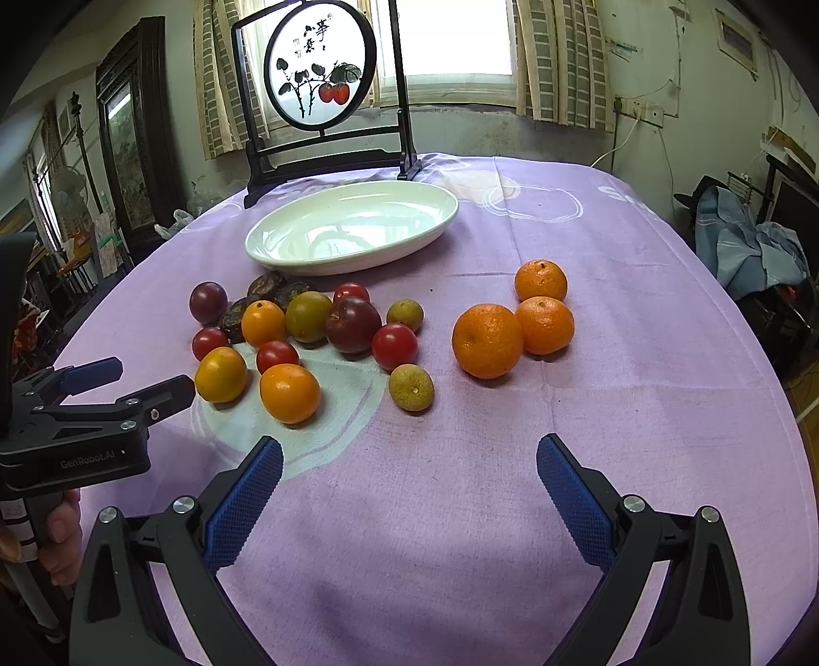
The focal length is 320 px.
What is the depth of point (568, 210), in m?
0.369
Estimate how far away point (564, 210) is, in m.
0.368
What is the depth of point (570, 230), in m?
0.328
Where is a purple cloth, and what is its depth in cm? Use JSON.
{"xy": [416, 539], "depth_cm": 12.8}
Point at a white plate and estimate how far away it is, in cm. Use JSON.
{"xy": [359, 225], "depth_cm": 36.9}
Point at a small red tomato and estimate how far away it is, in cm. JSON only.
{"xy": [393, 343], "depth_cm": 19.3}
